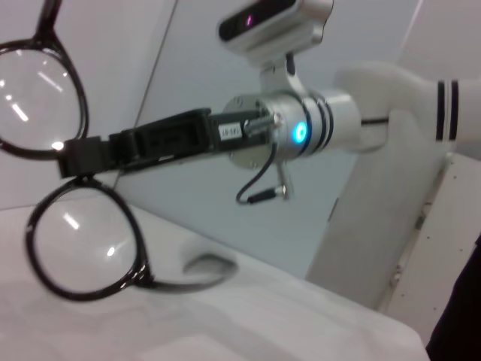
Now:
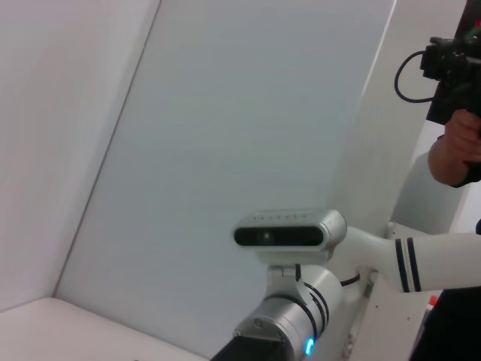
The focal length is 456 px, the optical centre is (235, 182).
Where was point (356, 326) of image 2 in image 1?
[405, 257]
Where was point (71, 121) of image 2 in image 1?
[120, 18]
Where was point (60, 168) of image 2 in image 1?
[112, 66]
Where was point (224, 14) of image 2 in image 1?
out of view
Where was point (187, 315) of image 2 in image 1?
[233, 217]
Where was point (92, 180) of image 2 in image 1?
[142, 85]
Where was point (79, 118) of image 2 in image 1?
[128, 16]
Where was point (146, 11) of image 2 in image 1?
out of view
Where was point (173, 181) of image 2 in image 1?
[221, 87]
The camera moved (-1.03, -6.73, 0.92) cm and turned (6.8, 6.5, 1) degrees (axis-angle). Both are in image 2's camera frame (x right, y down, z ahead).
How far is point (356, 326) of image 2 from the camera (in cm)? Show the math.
Same point in image 1: (405, 257)
Lens distortion: small
With the camera's turn undone = (405, 257) rotated by (-6.8, -6.5, -1) degrees = (354, 308)
Parallax in y = 308 - 326 = -18 px
Pixels from centre = 308 - 182 = 126 px
Depth = (focal length * move down - pixels from centre * move ahead) / parallax = (456 * (-6.73) - 126 * 0.92) / (-18) = (-3068.88 - 115.92) / (-18) = -3184.8 / (-18) = 176.9 cm
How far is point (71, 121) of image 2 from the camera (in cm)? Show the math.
Same point in image 1: (120, 18)
Lens distortion: small
With the camera's turn undone = (120, 18) rotated by (-6.8, -6.5, -1) degrees = (66, 75)
Parallax in y = 75 - 121 = -46 px
Pixels from centre = 75 - 182 = -107 px
Depth = (focal length * move down - pixels from centre * move ahead) / parallax = (456 * (-6.73) - (-107) * 0.92) / (-46) = (-3068.88 - (-98.44)) / (-46) = -2970.44 / (-46) = 64.6 cm
